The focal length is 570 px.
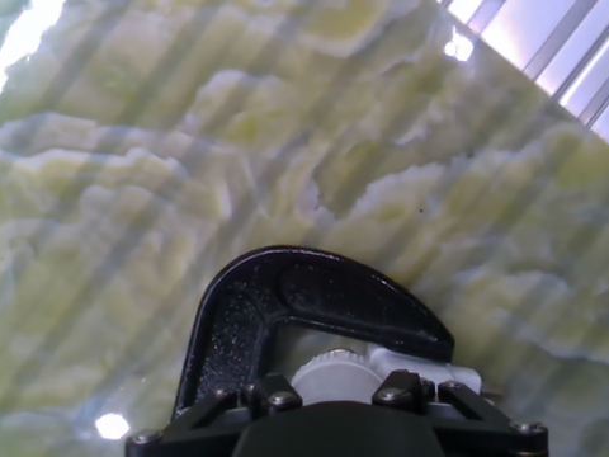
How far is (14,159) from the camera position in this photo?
325mm

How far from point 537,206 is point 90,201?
0.245m

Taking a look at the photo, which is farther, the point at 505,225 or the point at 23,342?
the point at 23,342

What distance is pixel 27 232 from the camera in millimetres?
327

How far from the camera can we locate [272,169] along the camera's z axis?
315 mm

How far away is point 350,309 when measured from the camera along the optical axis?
30.1 centimetres

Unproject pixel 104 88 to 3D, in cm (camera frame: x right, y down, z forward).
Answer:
(-10.7, -7.5, 31.8)

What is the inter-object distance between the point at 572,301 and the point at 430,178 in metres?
0.105

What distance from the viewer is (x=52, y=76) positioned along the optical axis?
1.048 feet

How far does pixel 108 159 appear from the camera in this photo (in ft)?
1.053

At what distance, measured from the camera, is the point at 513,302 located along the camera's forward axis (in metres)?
0.313

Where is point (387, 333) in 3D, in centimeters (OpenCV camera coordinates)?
(4.4, 5.5, 29.8)

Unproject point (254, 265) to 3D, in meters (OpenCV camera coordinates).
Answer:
(-0.026, 0.020, 0.303)

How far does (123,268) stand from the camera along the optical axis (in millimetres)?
325

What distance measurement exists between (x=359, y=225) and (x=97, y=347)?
16.1 centimetres

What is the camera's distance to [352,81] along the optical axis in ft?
1.012

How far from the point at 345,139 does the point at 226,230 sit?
83 mm

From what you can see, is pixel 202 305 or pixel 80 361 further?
pixel 80 361

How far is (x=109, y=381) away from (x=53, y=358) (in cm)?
3.3

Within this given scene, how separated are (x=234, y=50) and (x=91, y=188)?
0.108m

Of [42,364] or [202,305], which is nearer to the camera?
[202,305]
